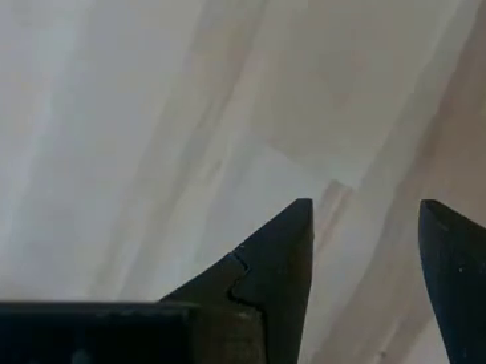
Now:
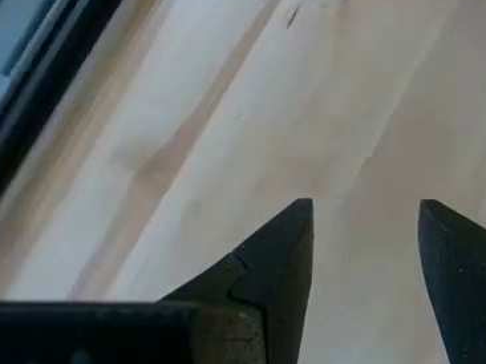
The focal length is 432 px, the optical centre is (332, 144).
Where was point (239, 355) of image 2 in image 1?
on the gripper
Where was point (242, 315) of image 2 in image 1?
on the gripper
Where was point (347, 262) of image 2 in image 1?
out of view
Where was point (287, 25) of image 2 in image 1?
out of view
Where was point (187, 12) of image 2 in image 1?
out of view
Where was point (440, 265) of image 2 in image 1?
on the gripper
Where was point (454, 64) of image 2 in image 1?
out of view
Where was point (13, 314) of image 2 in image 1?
on the gripper
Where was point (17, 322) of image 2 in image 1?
on the gripper
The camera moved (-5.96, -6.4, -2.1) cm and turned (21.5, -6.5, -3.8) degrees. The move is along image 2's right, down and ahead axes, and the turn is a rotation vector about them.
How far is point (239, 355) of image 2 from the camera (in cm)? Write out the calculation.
Match in image 1: it moves with the camera, so can't triangulate
Depth ~ 4.7 cm
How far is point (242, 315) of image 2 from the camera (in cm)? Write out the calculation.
Match in image 1: it moves with the camera, so can't triangulate
Depth ~ 5.0 cm
